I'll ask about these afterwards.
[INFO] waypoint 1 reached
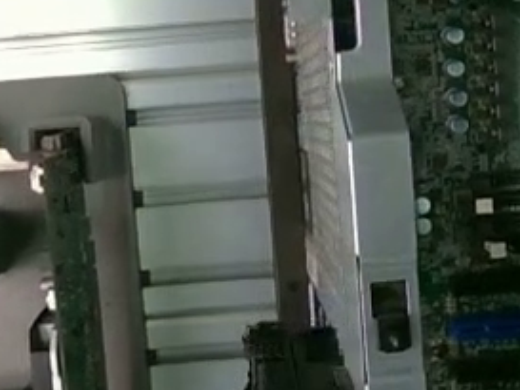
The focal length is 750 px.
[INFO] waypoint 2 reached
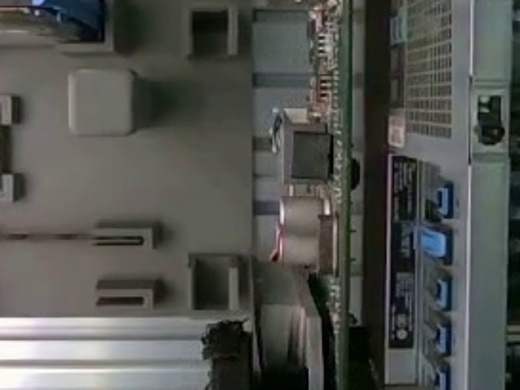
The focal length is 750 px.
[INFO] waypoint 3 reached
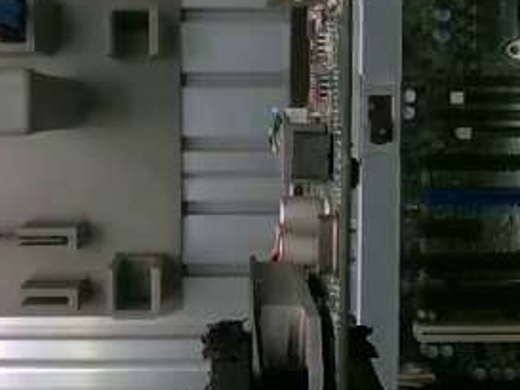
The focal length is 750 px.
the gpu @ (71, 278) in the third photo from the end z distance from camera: 30.9 centimetres
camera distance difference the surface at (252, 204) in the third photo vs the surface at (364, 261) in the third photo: 16.7 centimetres
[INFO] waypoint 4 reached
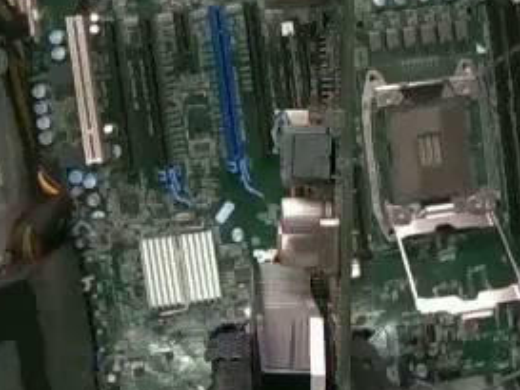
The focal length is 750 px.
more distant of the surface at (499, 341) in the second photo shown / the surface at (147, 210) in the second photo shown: The surface at (147, 210) in the second photo shown
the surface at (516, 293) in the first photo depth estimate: 36.2 centimetres
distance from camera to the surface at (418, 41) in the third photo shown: 44.5 centimetres
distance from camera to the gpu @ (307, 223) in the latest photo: 14.1 centimetres
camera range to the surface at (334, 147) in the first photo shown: 22.3 centimetres
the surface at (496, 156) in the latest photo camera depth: 45.6 centimetres
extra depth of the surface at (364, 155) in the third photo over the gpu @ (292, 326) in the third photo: 16.7 centimetres
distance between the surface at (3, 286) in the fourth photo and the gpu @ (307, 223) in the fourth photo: 22.5 centimetres
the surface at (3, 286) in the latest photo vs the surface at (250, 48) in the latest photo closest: The surface at (3, 286) in the latest photo
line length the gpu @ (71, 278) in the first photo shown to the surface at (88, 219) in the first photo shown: 4.0 centimetres
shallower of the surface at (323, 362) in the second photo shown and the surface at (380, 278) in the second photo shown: The surface at (323, 362) in the second photo shown
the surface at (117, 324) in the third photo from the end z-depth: 48.1 centimetres
